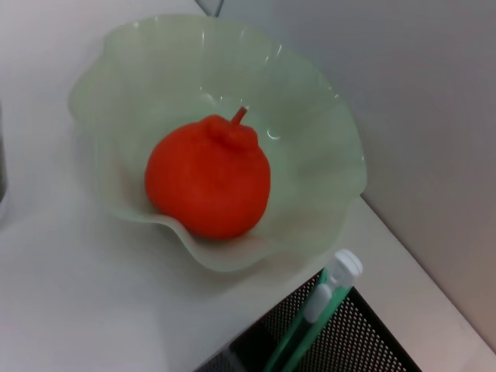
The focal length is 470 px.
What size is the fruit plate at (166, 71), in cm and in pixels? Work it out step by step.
Actual size ≈ 20.0 cm
Edges: (89, 68), (345, 212)
Size in the image = √((345 − 89)² + (212 − 68)²) = 294 px
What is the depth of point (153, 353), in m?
0.29
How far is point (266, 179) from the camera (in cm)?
32.3
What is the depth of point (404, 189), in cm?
38.5
